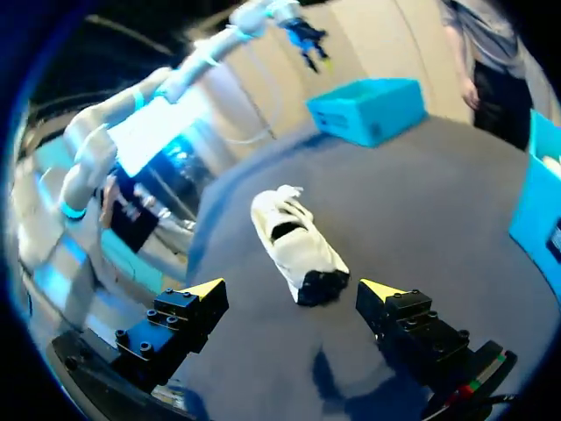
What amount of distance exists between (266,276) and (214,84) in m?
1.91

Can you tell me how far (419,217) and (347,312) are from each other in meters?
0.20

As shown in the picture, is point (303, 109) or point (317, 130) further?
point (303, 109)

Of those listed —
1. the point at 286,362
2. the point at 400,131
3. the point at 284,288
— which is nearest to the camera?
the point at 286,362

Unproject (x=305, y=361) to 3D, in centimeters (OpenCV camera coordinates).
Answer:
(1.7, 19.0, 18.5)

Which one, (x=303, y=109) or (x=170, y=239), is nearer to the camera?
(x=170, y=239)

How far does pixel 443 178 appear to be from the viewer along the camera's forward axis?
27.6 centimetres

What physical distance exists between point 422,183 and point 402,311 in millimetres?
336

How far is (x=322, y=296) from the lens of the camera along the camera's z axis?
236mm

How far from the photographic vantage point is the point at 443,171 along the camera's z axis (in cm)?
28.6

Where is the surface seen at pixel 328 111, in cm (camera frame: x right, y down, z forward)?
(11.9, -34.9, 54.2)

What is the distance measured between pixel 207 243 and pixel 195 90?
1737 mm

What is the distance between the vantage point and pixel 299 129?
2.969 ft

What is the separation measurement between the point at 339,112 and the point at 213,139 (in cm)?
173.8

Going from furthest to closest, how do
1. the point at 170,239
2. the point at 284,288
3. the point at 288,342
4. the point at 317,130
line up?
the point at 170,239
the point at 317,130
the point at 284,288
the point at 288,342

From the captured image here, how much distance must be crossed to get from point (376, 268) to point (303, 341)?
14.7 centimetres

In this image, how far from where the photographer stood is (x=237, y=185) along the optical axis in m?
0.73

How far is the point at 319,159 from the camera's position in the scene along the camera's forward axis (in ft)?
1.82

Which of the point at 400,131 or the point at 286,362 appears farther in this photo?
the point at 400,131

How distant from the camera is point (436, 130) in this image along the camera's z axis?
38.0 cm

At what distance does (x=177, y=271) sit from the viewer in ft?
3.72

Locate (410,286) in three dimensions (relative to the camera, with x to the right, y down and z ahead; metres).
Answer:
(0.157, 0.094, 0.197)

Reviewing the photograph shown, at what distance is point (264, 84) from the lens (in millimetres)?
1489
